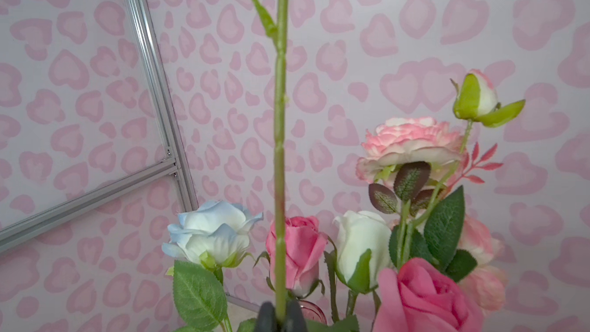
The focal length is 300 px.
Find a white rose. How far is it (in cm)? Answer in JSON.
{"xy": [363, 229], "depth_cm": 23.6}
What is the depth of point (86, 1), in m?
0.63
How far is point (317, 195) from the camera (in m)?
0.62
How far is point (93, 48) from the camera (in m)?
0.64
